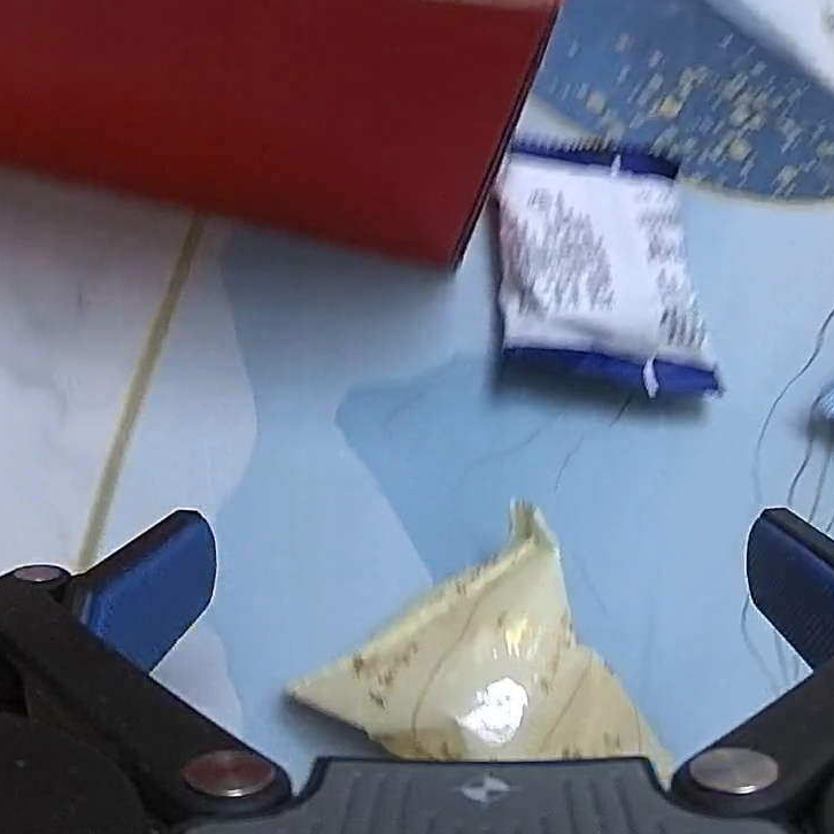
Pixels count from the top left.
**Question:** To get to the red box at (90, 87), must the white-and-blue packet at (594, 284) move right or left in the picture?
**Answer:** left

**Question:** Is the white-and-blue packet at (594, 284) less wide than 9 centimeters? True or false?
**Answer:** True.

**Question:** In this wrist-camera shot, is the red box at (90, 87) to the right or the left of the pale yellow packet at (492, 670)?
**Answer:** left

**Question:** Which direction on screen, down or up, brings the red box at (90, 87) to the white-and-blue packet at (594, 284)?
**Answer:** down

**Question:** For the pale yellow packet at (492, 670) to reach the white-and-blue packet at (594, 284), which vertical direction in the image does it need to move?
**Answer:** up

